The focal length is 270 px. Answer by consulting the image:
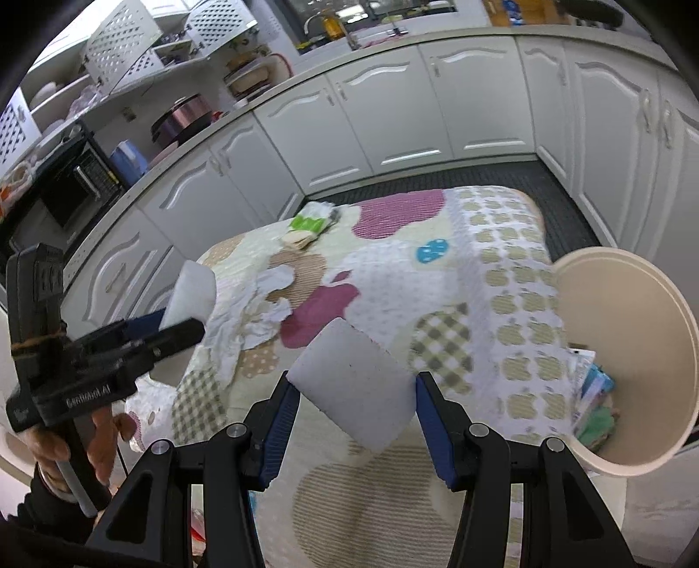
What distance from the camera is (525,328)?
0.16 metres

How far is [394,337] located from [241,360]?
16.3 cm

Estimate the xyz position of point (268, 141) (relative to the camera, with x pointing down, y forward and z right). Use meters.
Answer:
(-0.950, 1.251, -0.471)

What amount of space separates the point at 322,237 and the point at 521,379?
0.910 ft

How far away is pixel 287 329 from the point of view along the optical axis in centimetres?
26.3

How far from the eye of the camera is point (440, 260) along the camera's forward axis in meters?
0.23

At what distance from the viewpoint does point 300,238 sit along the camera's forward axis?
12.68 inches

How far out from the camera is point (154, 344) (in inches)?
5.17

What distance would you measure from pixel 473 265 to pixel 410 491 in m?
0.18

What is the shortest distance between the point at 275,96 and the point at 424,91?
0.76 m

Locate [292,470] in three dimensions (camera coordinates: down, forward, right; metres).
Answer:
(0.120, 0.173, -0.044)

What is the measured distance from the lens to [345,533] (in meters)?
0.13

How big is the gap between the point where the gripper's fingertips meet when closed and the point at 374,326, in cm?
9.7

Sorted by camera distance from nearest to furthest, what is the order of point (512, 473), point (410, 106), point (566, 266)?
point (512, 473)
point (566, 266)
point (410, 106)

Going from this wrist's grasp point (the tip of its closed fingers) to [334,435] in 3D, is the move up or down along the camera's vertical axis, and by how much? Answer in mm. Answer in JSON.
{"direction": "down", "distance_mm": 54}

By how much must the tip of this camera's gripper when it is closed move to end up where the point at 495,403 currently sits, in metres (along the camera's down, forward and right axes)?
(0.023, 0.017, 0.090)

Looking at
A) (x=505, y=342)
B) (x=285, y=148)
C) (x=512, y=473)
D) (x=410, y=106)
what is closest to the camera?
(x=512, y=473)

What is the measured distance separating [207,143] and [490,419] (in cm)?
129.0

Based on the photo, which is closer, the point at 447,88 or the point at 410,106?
the point at 447,88

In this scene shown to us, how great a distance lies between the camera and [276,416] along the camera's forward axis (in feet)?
0.28

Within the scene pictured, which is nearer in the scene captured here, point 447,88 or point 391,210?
point 391,210

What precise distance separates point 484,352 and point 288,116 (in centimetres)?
149.9

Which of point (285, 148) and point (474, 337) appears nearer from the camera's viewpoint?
point (474, 337)

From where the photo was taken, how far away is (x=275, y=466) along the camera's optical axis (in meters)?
0.07

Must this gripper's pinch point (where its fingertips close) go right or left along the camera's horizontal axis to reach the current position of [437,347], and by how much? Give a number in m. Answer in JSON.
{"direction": "right", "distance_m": 0.061}

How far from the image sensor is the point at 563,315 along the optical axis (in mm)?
158

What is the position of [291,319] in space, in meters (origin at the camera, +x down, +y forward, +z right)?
(0.010, 0.269, -0.061)
